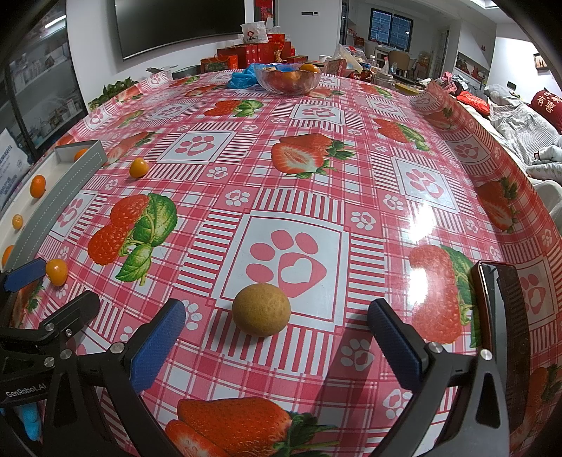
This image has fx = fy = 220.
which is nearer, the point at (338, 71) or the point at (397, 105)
The point at (397, 105)

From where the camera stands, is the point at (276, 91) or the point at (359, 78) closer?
The point at (276, 91)

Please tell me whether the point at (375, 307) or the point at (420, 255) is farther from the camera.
The point at (420, 255)

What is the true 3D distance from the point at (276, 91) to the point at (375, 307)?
About 37.7 centimeters

